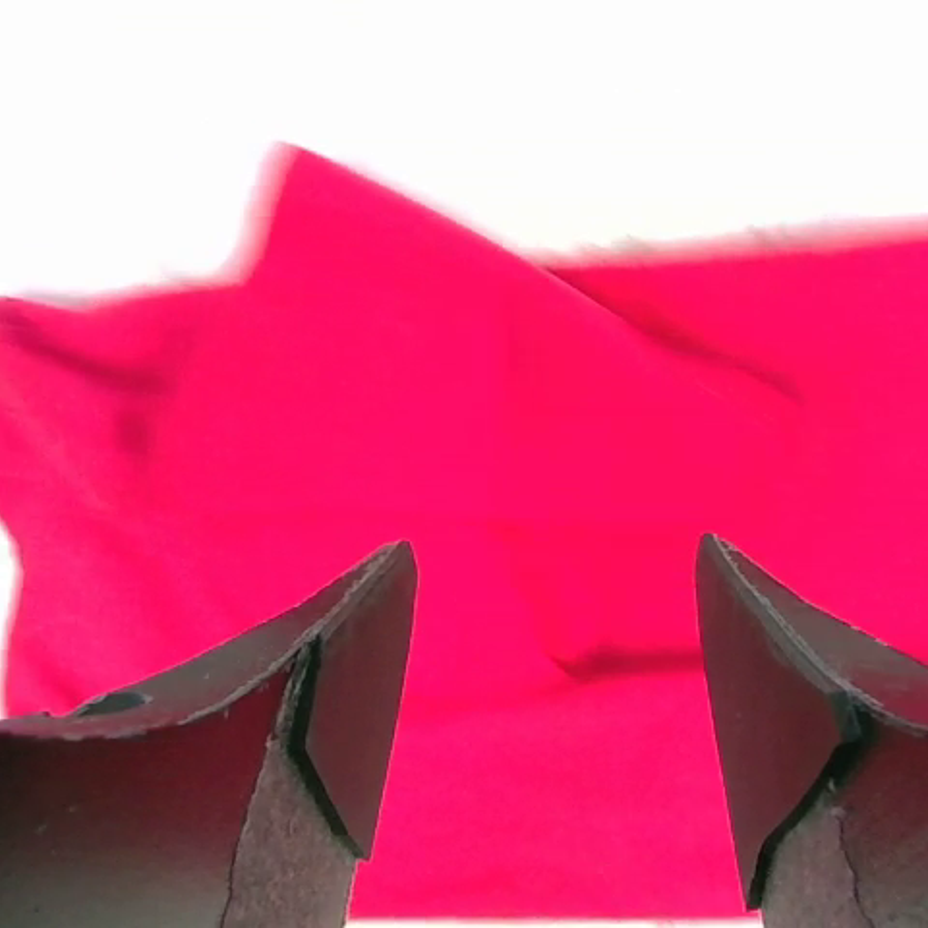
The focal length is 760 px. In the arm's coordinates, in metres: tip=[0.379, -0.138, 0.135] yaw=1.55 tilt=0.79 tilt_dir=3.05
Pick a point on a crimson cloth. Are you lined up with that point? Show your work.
Crimson cloth: at (917, 420)
Going straight down, the gripper lands at: (533, 487)
Error right in the picture ≈ 0.140 m
Error up in the picture ≈ 0.023 m
Picture right, in the arm's axes = (cos(yaw), sin(yaw)) = (cos(1.55), sin(1.55)) = (0.021, 1.000)
Picture up, in the arm's axes = (-sin(yaw), cos(yaw)) = (-1.000, 0.021)
Move = error right · picture right + error up · picture up = 0.140 · (0.021, 1.000) + 0.023 · (-1.000, 0.021) = (-0.020, 0.140) m
New position = tip + move = (0.379, -0.138) + (-0.020, 0.140) = (0.359, 0.002) m
Distance to move = √((-0.020)² + 0.140²) = 0.141 m
Lined up (within 0.02 m)? 0.141 ≥ 0.02, so no
